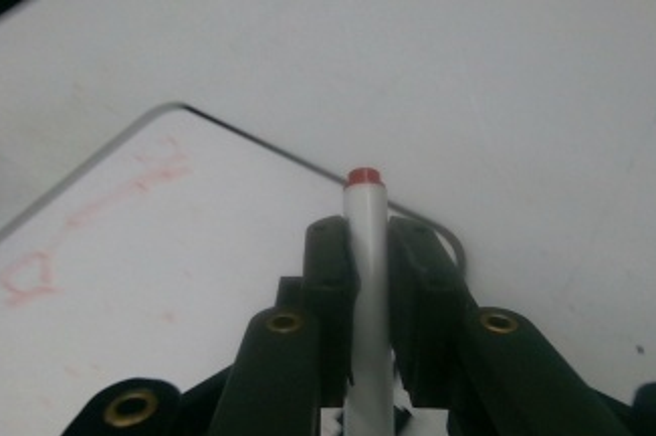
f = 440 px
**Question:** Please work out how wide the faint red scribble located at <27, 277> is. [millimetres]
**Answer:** 24 mm

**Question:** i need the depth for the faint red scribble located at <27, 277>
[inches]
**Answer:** 8.0 in

